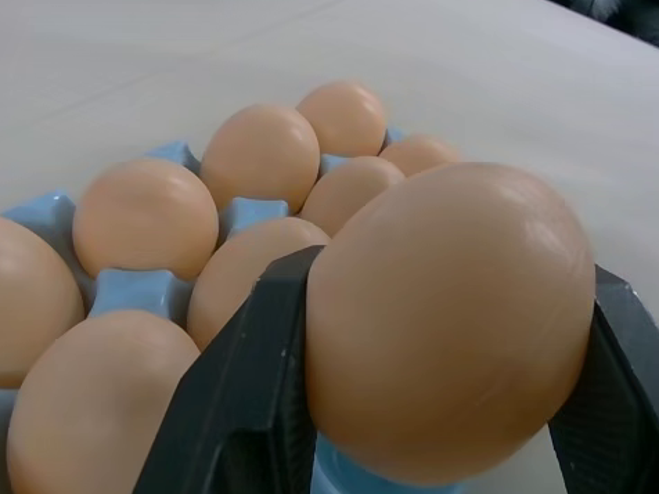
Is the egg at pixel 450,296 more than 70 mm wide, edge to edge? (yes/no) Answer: no
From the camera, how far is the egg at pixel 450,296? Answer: around 6.7 cm
